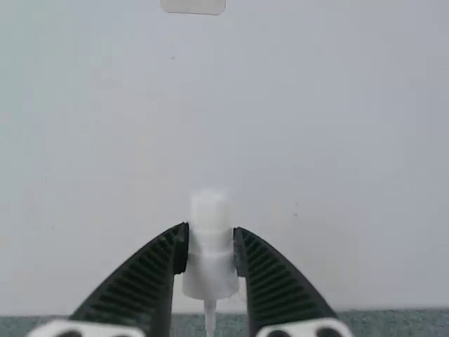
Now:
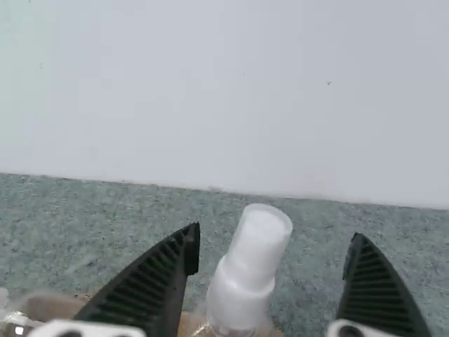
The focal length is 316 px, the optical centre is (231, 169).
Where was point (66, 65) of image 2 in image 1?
[79, 221]
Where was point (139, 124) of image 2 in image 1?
hidden
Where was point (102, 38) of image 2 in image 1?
[108, 199]
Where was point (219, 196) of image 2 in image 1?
[218, 318]
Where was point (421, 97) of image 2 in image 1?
[376, 218]
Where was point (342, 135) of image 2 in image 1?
[318, 253]
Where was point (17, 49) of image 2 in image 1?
[38, 212]
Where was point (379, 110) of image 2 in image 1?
[344, 231]
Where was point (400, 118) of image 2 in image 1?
[363, 236]
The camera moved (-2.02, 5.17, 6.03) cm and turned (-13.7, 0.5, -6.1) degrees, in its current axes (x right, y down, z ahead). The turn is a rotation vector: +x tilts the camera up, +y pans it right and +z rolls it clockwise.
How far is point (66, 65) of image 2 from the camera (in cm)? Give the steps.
Match in image 1: (79, 221)
Lens distortion: small
Corrected for the turn = (79, 221) rotated by (13.7, -0.5, 6.1) degrees = (76, 129)
Parallax in y = 129 - 65 = 64 px
Pixels from centre = 129 - 169 = -40 px
Depth = (focal length * move down - pixels from centre * move ahead) / parallax = (316 * 5.17 - (-40) * 6.03) / 64 = (1633.72 - (-241.2)) / 64 = 1874.92 / 64 = 29.3 cm
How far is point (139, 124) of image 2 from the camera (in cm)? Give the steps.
Match in image 1: hidden, so can't triangulate
Depth by eye: about 32.8 cm
